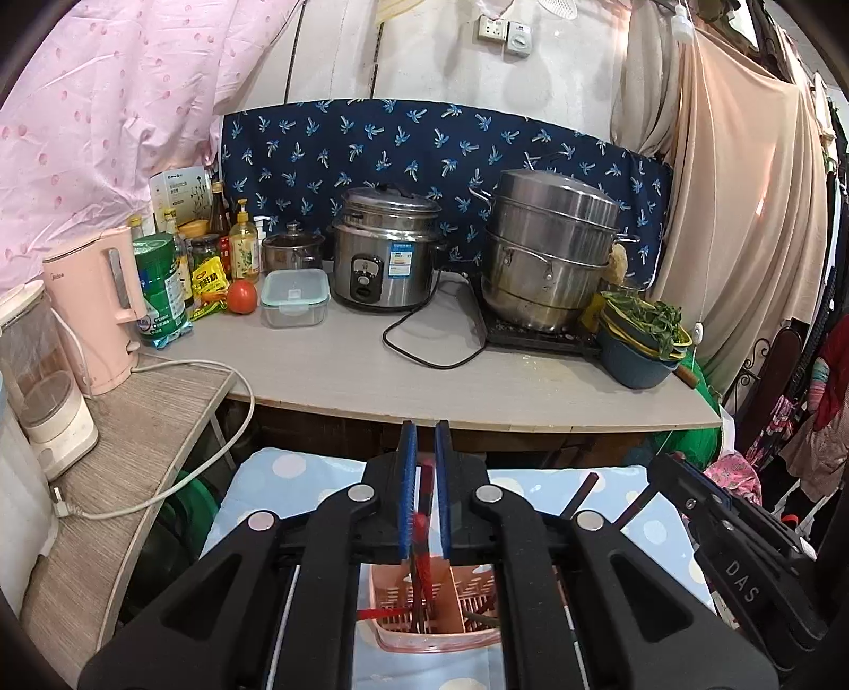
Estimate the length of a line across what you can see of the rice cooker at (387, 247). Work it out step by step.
Physical size ≈ 22.3 cm
Opposite edges: (335, 247), (436, 247)
Size in pixels = 436 − 335 = 101 px
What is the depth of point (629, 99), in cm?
69.4
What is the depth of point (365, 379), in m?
0.54
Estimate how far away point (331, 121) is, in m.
0.73
